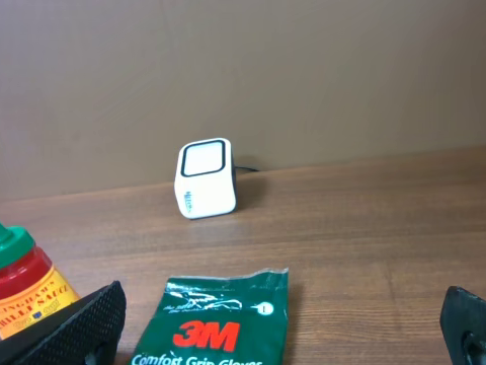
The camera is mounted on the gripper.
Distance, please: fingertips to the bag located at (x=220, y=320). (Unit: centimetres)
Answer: about 23.9 cm
